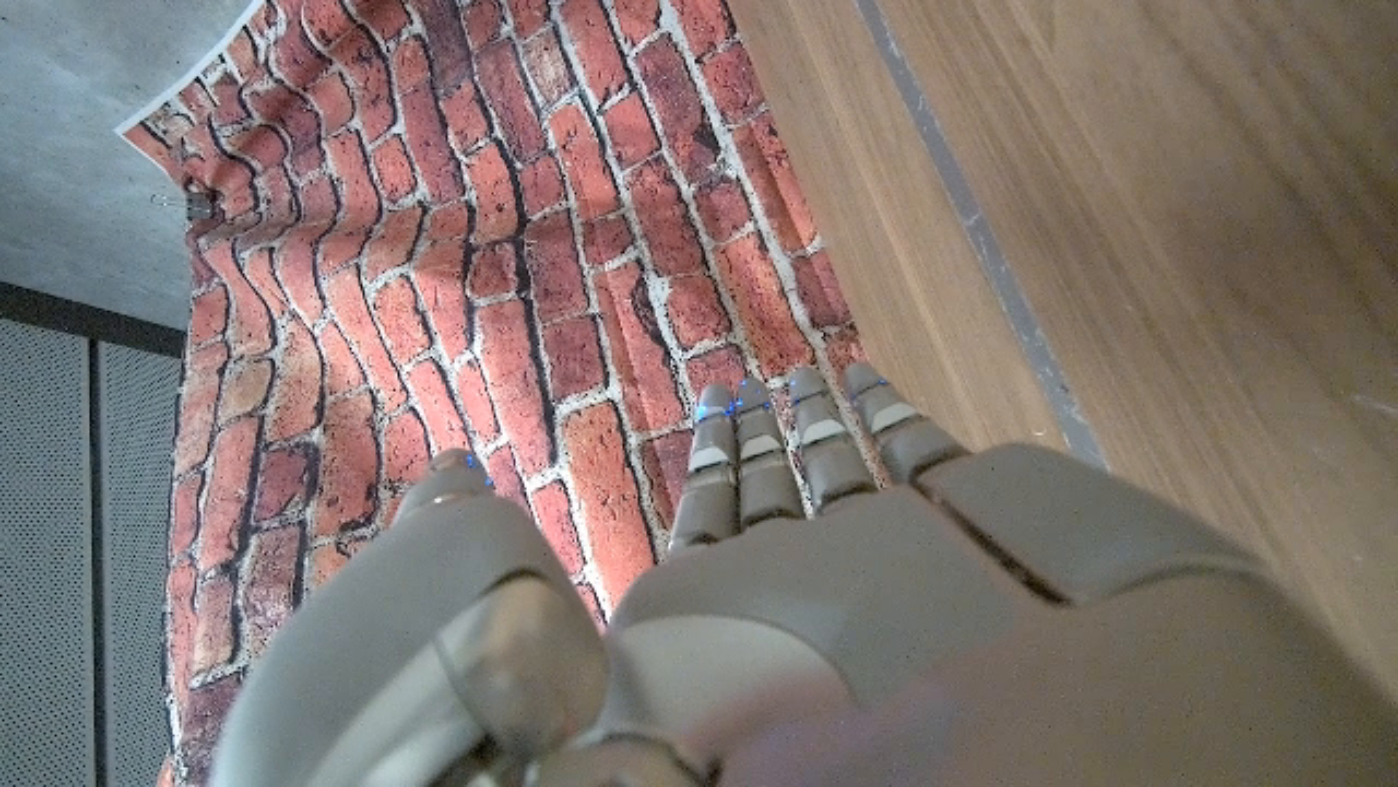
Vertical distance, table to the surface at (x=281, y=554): 65 centimeters
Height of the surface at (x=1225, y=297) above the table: 0 centimeters
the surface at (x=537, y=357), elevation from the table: 32 centimeters
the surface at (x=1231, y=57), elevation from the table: 0 centimeters
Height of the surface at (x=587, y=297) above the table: 26 centimeters
